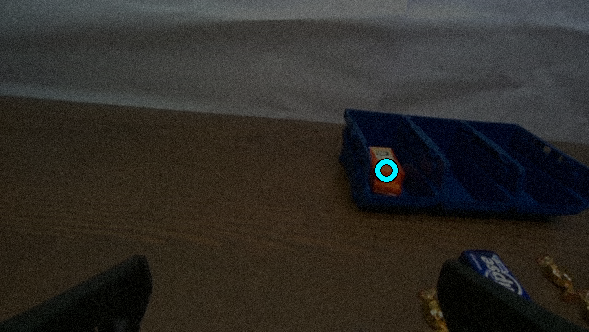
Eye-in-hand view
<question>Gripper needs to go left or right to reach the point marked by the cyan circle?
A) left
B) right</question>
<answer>B</answer>
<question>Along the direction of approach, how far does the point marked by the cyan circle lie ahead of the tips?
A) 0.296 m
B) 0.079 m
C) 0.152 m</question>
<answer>A</answer>
